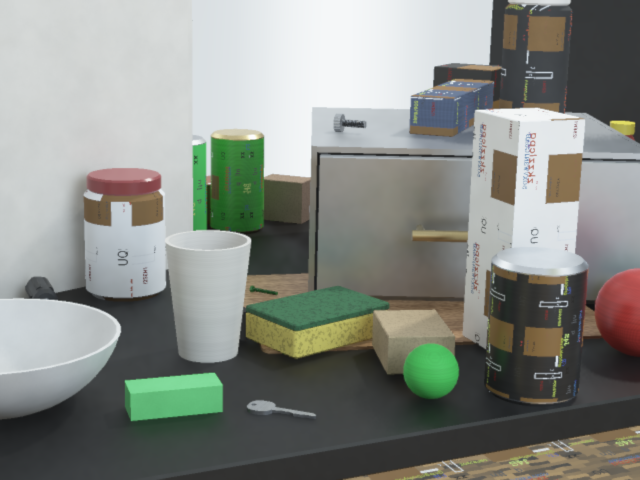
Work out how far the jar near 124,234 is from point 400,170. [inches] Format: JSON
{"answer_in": 10.7}
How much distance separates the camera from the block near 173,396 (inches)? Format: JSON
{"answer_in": 33.3}
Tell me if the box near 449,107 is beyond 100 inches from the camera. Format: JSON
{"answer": false}
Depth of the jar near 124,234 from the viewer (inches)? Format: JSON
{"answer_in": 43.5}
